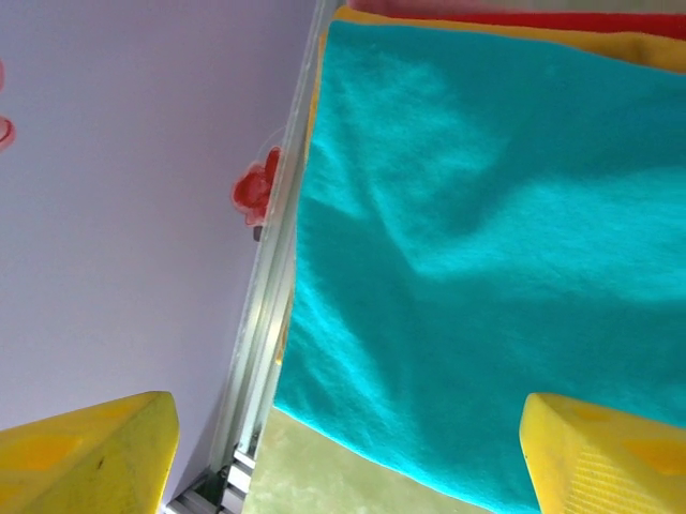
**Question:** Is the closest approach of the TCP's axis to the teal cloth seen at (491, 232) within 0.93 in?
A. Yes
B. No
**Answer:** B

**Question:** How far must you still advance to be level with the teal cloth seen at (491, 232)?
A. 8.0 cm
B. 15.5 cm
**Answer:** A

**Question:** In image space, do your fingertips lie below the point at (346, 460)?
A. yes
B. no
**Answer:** B

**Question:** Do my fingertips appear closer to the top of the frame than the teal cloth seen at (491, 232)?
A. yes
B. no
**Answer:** B

